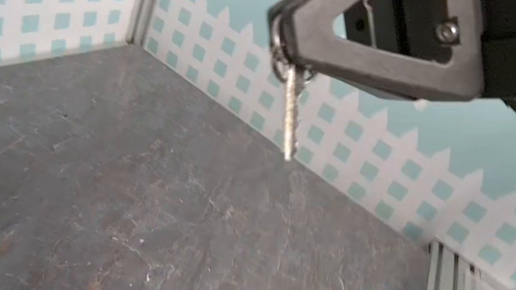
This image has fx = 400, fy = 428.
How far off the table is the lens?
About 15.0 inches
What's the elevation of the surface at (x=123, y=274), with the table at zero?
About 0.0 inches
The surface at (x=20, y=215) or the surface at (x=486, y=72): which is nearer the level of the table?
The surface at (x=20, y=215)
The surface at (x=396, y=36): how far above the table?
About 13.9 inches
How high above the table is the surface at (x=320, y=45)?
About 13.7 inches
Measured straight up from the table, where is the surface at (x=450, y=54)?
About 14.1 inches
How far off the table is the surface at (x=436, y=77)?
About 13.9 inches
